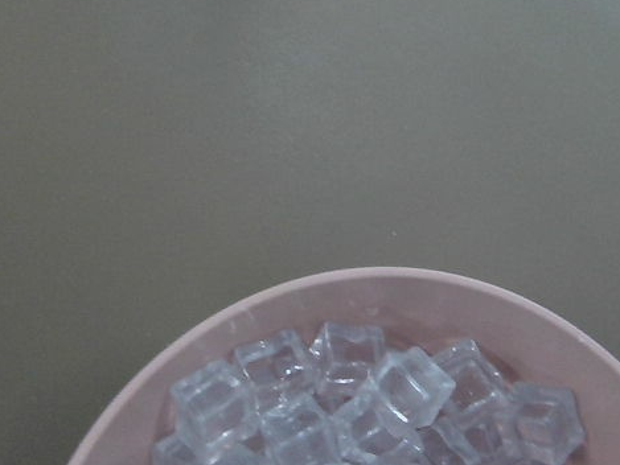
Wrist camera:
Question: How much distance separates the camera from the point at column 278, row 352? No need to be exact.
Answer: Approximately 21 centimetres

Question: Compare the depth of the point at column 358, row 173 and the point at column 283, row 452. Which is farther?
Answer: The point at column 358, row 173

Question: What is the Euclidean distance between the point at column 469, row 238 and the point at column 427, row 370? No need to be exact.
Answer: Approximately 12 centimetres

